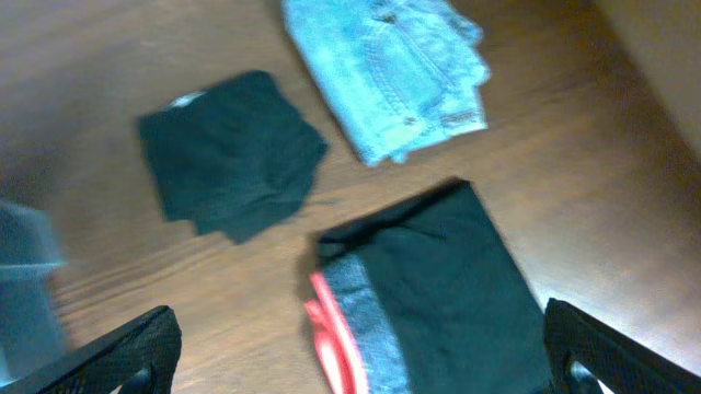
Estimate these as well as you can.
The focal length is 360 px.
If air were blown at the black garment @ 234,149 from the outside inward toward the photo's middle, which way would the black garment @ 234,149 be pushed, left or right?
Right.

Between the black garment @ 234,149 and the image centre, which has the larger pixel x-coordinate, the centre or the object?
The centre.

